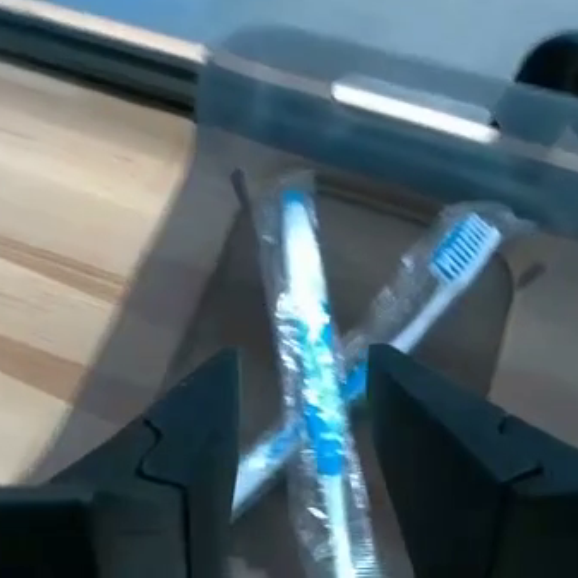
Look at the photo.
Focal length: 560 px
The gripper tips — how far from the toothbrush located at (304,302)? 91 millimeters
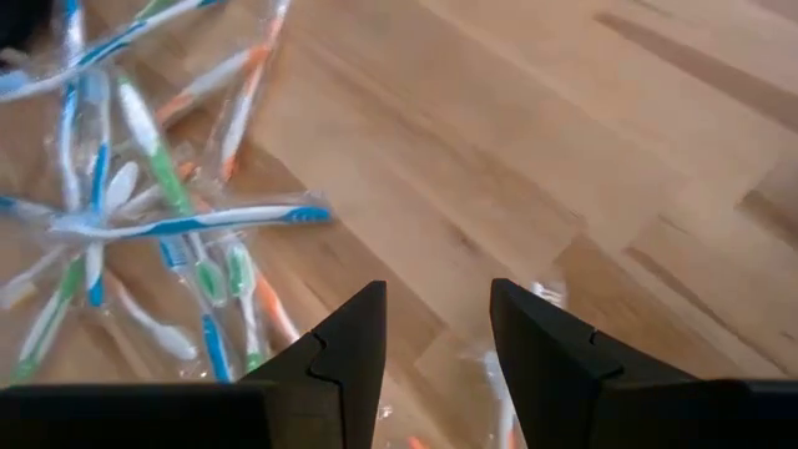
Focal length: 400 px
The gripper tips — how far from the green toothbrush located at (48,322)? 329 millimeters
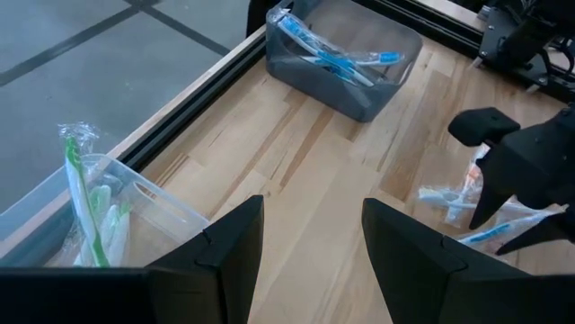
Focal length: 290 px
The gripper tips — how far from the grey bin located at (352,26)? 434 millimeters
